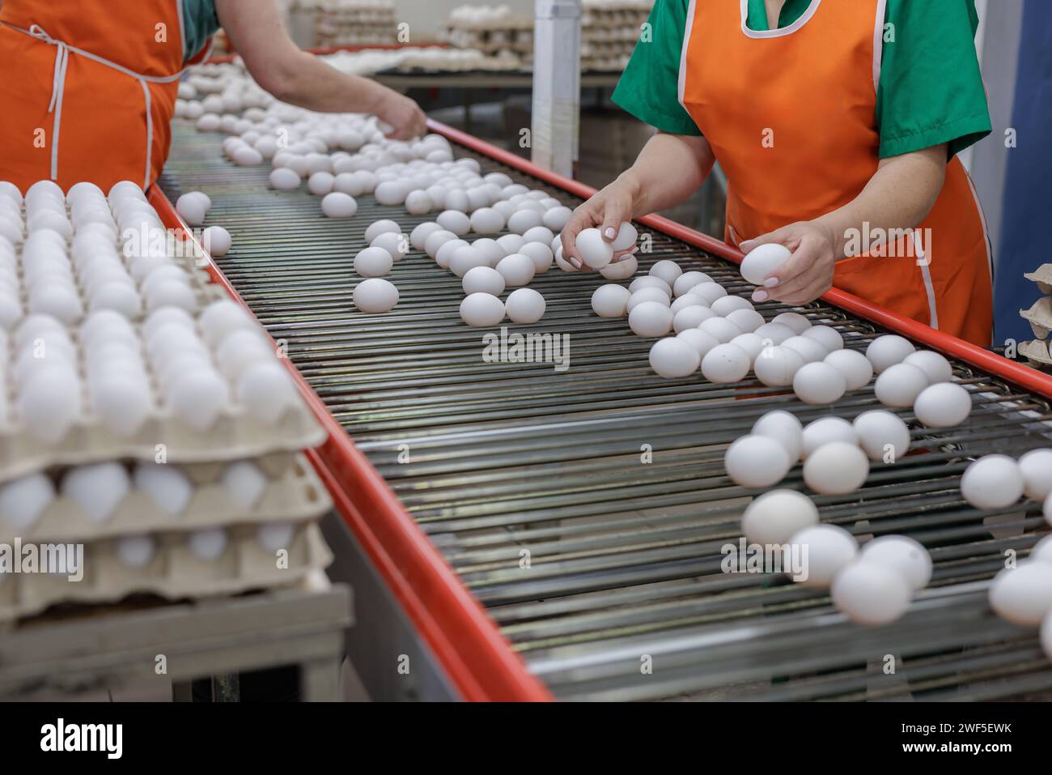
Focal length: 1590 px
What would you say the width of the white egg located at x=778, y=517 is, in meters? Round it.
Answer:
roughly 0.04 meters
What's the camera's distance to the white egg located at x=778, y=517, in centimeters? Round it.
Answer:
roughly 110 centimeters
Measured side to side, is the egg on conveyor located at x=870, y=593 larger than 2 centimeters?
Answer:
yes
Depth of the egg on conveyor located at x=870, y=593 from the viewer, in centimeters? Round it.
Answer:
roughly 102 centimeters
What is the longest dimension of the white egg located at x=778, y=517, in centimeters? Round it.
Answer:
roughly 5 centimeters
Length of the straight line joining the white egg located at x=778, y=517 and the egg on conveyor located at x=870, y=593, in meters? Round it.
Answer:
roughly 0.10 meters
